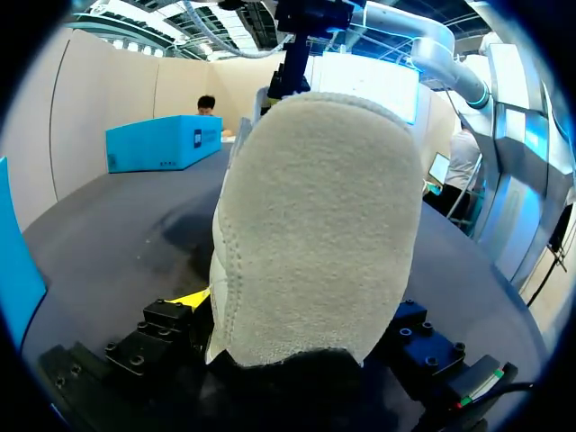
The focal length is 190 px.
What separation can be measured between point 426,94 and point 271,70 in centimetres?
206.6

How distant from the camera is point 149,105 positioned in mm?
1577

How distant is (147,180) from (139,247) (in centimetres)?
26.8

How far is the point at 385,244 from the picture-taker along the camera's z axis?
0.048 meters

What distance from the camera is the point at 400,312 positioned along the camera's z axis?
0.229 feet

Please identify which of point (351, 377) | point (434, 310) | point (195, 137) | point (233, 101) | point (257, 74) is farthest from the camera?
point (233, 101)

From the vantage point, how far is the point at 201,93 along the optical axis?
202.0 centimetres

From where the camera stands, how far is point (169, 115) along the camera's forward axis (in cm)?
185.5

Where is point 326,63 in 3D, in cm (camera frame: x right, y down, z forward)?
(42.2, -165.7, 147.3)

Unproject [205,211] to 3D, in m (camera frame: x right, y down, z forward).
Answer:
(-0.110, -0.012, 0.243)

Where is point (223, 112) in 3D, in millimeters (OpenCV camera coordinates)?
(-843, -1444, 2173)

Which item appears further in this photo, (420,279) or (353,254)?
(420,279)

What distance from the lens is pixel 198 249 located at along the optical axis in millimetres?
171

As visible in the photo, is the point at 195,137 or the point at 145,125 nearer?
the point at 145,125

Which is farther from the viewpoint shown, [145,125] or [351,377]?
[145,125]

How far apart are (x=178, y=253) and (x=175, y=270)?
0.024 meters

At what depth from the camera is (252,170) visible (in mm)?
48

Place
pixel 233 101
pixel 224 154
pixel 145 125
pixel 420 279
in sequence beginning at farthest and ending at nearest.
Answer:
pixel 233 101
pixel 224 154
pixel 145 125
pixel 420 279

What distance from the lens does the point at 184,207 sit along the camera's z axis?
0.244m

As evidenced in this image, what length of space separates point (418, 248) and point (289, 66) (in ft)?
0.890

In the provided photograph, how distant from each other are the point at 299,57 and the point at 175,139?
1.230 ft

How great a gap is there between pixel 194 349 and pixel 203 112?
220.4 centimetres

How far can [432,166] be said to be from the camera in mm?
2068
